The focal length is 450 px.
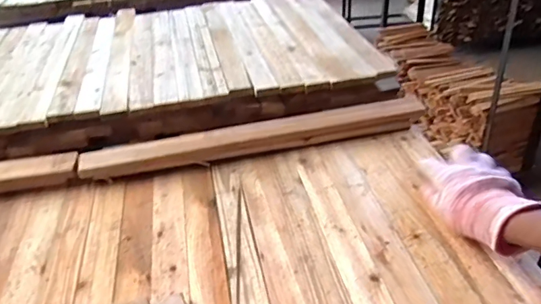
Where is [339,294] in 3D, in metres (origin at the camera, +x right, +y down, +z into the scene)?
(0.073, 0.152, 0.484)

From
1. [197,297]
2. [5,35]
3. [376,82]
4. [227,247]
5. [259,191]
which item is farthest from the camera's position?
[5,35]

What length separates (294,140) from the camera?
696 millimetres

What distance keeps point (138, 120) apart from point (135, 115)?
1.2 cm

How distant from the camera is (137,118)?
72.9cm

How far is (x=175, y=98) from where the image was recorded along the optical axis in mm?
733

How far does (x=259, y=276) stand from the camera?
50.9 cm

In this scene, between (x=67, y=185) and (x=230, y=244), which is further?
(x=67, y=185)

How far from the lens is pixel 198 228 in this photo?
57.5 centimetres

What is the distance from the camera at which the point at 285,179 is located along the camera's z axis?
0.64 m

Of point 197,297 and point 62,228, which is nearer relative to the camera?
point 197,297

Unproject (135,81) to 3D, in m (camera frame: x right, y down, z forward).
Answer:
(-0.235, -0.124, 0.789)

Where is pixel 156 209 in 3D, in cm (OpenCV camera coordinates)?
(-15.3, 7.8, 60.6)

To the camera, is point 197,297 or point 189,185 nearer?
point 197,297

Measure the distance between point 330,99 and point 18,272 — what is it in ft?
1.71

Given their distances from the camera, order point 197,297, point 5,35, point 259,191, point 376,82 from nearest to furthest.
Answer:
point 197,297 < point 259,191 < point 376,82 < point 5,35

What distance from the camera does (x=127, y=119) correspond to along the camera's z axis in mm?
726

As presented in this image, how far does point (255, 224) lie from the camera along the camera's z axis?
57.5 centimetres

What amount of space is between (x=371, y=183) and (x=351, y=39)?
1.210 feet

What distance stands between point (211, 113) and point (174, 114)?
6.2cm

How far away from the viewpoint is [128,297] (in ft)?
1.62

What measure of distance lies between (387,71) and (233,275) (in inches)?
17.53

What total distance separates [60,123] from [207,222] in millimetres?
312
